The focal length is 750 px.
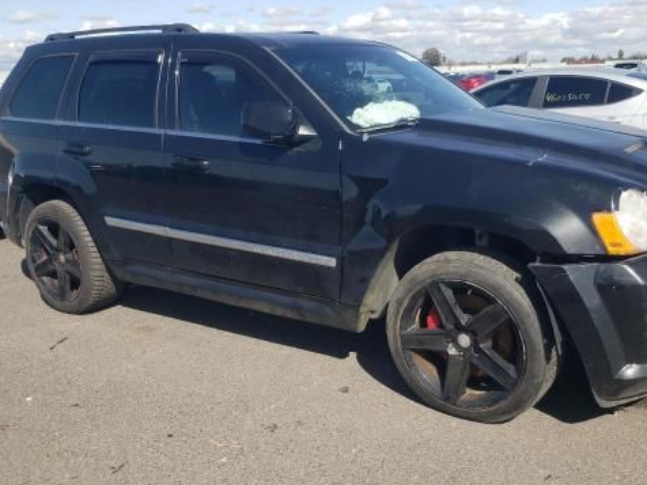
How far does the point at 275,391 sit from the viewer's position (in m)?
4.09

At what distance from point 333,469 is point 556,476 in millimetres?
957

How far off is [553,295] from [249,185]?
178 centimetres

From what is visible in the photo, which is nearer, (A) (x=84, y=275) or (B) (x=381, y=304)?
(B) (x=381, y=304)

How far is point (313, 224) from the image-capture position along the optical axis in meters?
3.95

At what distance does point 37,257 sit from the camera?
560 centimetres

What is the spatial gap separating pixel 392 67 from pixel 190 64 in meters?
1.24

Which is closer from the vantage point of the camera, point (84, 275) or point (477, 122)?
point (477, 122)

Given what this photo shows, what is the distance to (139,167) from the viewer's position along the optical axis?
4707mm

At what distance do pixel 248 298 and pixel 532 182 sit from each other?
5.98 feet

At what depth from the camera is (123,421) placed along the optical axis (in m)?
3.84

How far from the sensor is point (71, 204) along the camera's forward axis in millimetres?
5384

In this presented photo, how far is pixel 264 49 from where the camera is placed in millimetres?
4284

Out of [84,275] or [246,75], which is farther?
[84,275]

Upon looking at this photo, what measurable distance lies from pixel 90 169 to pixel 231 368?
1.68 m

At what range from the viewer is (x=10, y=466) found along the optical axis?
11.4 feet

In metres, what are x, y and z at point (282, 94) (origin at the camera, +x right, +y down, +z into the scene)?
(-0.22, -0.80, 4.11)

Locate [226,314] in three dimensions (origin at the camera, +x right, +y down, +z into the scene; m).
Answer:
(-0.69, 0.52, 5.41)

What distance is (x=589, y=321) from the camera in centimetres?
313

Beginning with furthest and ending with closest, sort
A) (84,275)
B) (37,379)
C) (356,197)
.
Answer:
(84,275) > (37,379) > (356,197)

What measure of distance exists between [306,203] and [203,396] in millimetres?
1188

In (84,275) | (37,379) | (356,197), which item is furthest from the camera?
(84,275)

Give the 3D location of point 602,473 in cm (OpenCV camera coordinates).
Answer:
(119, 98, 312)
